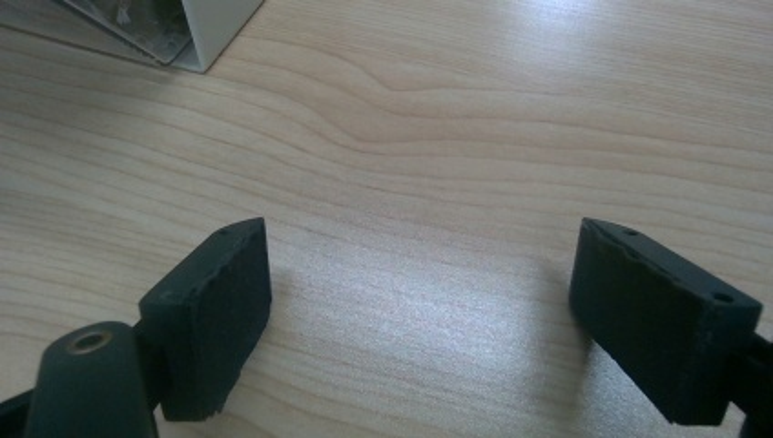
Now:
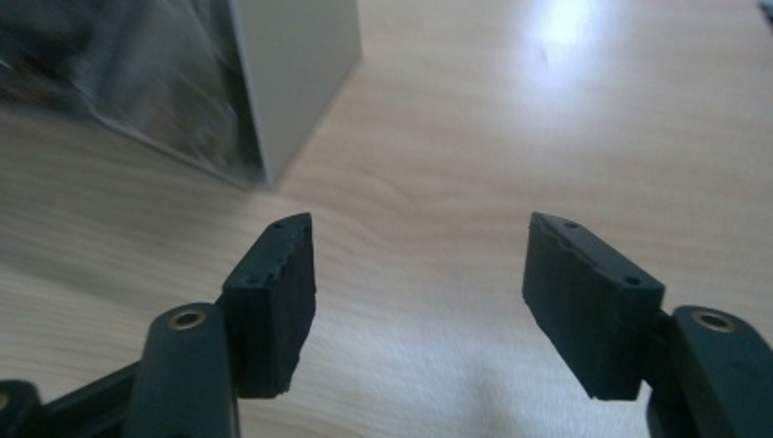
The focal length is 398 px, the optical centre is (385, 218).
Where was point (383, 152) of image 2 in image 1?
[356, 30]
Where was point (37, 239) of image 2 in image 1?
out of view
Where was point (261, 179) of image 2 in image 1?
[192, 61]
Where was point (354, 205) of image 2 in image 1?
[313, 94]
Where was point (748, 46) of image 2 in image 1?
out of view
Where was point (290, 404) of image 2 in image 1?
hidden
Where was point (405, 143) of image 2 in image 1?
[386, 20]
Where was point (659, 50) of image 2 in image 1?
out of view
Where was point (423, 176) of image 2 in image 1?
[407, 61]
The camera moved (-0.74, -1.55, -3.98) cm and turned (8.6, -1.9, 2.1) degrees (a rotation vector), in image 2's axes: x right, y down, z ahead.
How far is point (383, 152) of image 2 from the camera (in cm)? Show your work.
Same point in image 1: (356, 30)
Lens distortion: small
Without the rotation = (356, 30) rotated by (-8.6, 1.9, -2.1) degrees = (365, 100)
Disparity in y = 100 - 152 = -52 px
Pixels from centre = 100 - 218 = -118 px
Depth = (focal length * move down - pixels from centre * move ahead) / disparity = (398 * (-1.55) - (-118) * (-3.98)) / (-52) = (-616.9 - 469.64) / (-52) = -1086.54 / (-52) = 20.9 cm
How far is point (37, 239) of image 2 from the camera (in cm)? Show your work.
Same point in image 1: out of view, so can't triangulate
Depth ≈ 18.4 cm
